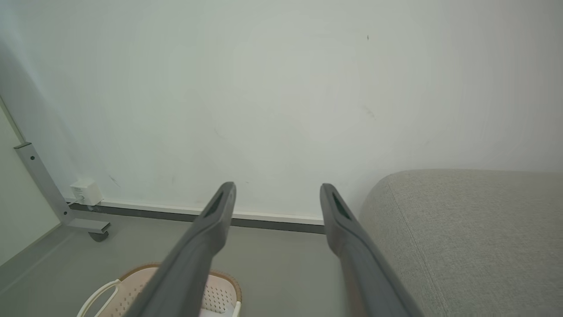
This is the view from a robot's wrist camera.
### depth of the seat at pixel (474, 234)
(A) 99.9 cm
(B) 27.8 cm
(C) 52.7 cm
B

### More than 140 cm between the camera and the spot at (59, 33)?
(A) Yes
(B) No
B

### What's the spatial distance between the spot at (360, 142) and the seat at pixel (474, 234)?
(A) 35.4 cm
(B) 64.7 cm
A

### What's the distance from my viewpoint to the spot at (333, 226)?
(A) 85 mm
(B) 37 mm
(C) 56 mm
A

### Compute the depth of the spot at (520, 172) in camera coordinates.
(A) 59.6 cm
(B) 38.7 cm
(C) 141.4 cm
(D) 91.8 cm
B

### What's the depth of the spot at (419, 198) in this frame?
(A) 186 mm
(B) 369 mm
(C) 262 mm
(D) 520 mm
B

